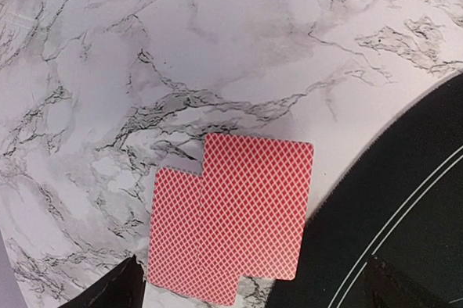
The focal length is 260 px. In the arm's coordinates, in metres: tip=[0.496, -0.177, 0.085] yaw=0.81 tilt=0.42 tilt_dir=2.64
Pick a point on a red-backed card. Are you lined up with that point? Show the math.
Red-backed card: pixel (256, 179)
Spot straight below the gripper: (264, 225)
Gap right in the image ~ -0.004 m
Gap up in the image ~ 0.029 m
Image right, in the arm's axes = (cos(yaw), sin(yaw)) = (cos(0.81), sin(0.81)) = (0.689, 0.724)
Image up, in the arm's axes = (-sin(yaw), cos(yaw)) = (-0.724, 0.689)
Move = gap right * image right + gap up * image up = -0.004 * (0.689, 0.724) + 0.029 * (-0.724, 0.689) = (-0.024, 0.017) m
Goal = tip + move = (0.496, -0.177) + (-0.024, 0.017) = (0.472, -0.160) m
Length of the move = sqrt((-0.024)**2 + 0.017**2) = 0.029 m
Lined up (within 0.02 m)? 0.029 >= 0.02, so no
